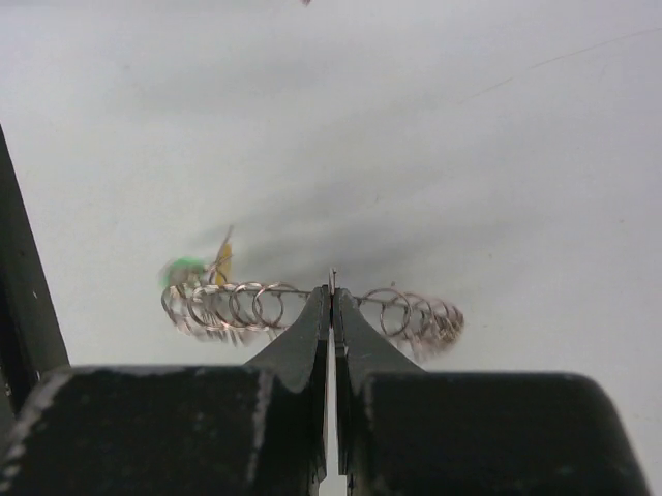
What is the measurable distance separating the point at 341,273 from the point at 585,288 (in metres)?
0.22

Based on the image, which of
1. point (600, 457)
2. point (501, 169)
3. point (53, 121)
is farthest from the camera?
point (501, 169)

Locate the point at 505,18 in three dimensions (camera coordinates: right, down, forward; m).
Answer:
(0.152, -0.208, 0.357)

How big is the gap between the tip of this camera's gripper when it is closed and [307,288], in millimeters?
169

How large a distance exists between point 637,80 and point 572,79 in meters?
0.07

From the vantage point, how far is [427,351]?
328 millimetres

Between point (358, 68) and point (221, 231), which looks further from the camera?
point (358, 68)

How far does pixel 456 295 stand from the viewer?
1.095ft

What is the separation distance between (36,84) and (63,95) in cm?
2.1

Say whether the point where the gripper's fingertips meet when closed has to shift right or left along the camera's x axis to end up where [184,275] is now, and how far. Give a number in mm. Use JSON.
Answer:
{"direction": "left", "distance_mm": 113}

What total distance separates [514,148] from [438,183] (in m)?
0.08

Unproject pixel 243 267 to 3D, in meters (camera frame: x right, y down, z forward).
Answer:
(-0.070, 0.013, 0.310)

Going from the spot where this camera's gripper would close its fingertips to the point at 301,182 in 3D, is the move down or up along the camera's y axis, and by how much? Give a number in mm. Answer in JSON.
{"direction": "up", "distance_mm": 71}

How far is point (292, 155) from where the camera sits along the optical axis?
32.3 cm

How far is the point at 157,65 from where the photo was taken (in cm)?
31.3

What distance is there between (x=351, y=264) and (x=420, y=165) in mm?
101

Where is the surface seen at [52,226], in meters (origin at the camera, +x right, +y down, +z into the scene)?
(-0.209, -0.017, 0.294)

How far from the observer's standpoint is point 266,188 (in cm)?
31.7

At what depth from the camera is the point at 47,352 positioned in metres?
0.29

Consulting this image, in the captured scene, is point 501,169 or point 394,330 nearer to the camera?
point 394,330

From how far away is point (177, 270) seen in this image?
30.4 centimetres

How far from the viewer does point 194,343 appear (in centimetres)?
30.1

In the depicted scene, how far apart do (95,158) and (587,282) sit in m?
0.42

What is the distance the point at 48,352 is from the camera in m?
0.29

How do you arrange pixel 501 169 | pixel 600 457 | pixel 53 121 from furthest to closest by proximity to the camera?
pixel 501 169, pixel 53 121, pixel 600 457

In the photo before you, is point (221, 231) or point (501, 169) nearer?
point (221, 231)

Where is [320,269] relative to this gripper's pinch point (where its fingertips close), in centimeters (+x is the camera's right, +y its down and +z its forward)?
(-1.1, -0.2, 16.9)
